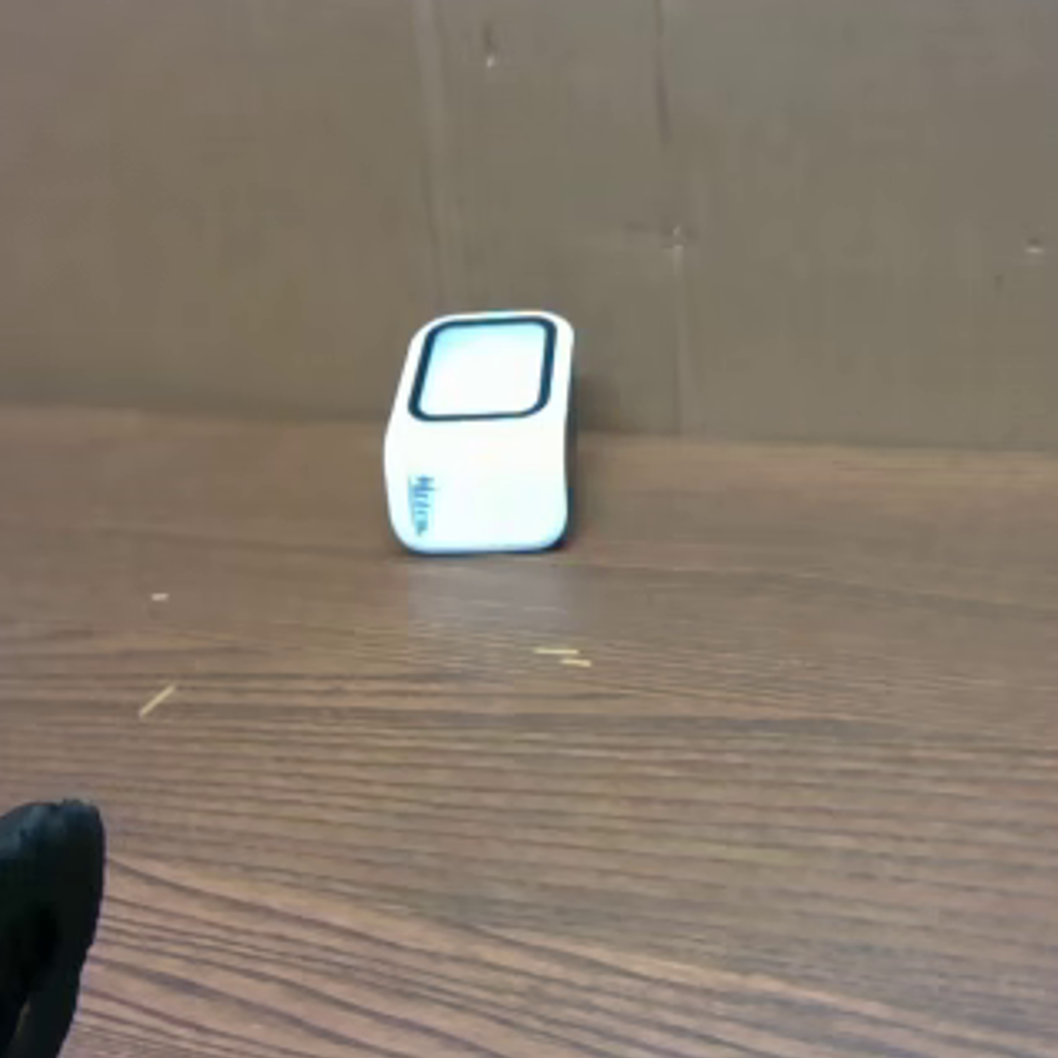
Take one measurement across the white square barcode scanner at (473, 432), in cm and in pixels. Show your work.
Real span ≈ 8.8 cm
Opposite edges: (389, 432), (565, 432)
Apparent span = 565 - 389 = 176 px
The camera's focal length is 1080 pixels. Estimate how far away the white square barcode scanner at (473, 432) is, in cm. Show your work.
Distance from the camera = focal length · real span / apparent span = 1080 · 8.8 / 176 = 54.0 cm
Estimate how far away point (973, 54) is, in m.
0.537
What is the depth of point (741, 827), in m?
0.359
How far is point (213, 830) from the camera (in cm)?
37.4
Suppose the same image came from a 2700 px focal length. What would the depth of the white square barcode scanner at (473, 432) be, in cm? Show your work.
Distance from the camera = focal length · real span / apparent span = 2700 · 8.8 / 176 = 135.0 cm
